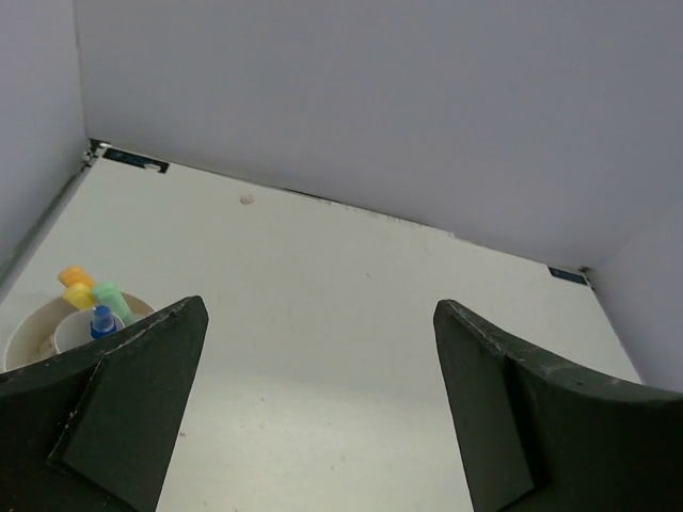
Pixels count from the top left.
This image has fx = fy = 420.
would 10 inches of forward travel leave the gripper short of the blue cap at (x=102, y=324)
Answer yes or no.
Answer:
no
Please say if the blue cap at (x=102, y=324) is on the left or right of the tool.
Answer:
left
